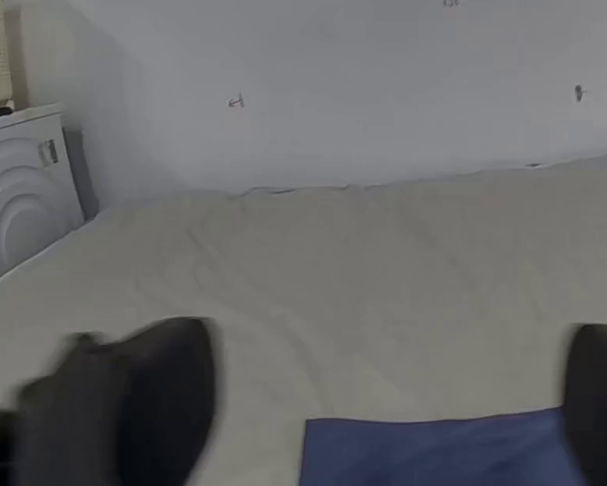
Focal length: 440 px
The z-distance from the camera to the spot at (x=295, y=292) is 69 cm.
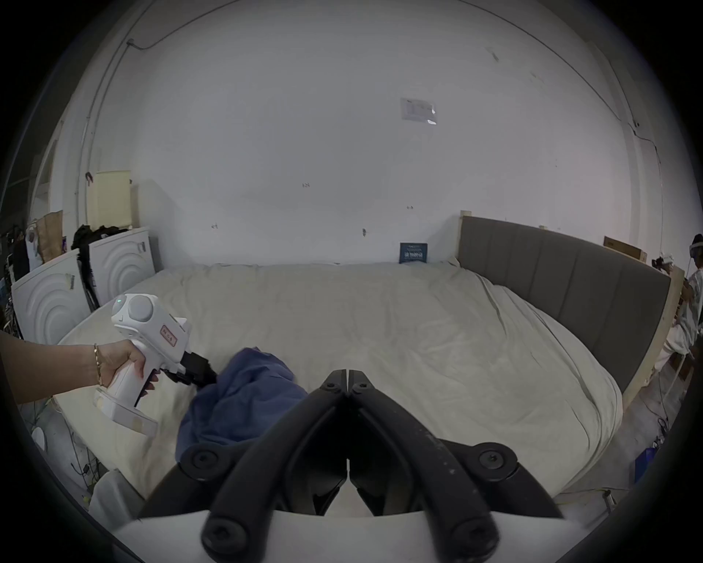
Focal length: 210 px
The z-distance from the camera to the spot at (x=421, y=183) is 111 cm.
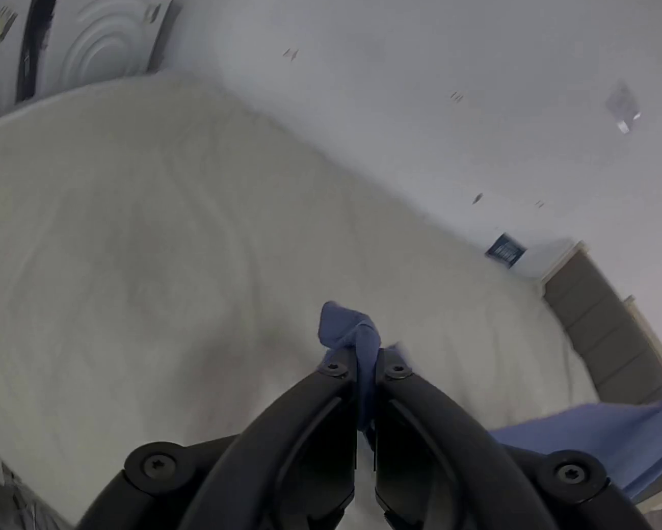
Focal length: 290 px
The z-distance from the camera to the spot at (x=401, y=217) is 100 cm.
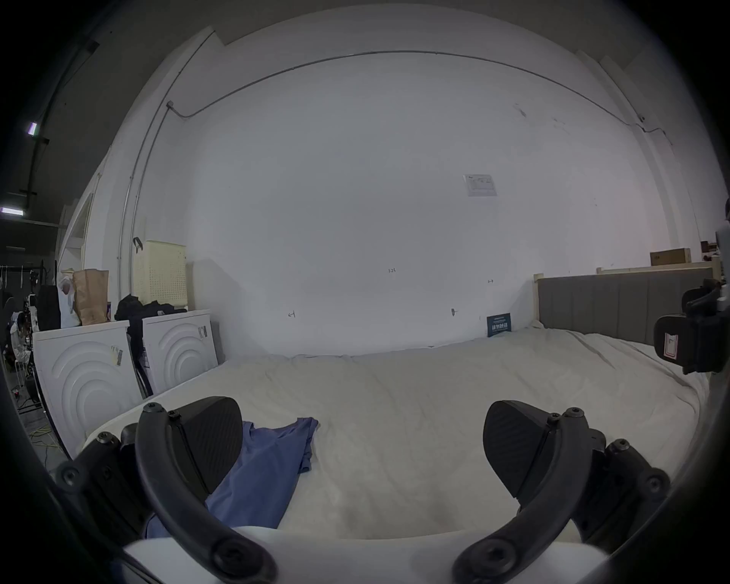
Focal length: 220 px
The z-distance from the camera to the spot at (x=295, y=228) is 130 cm.
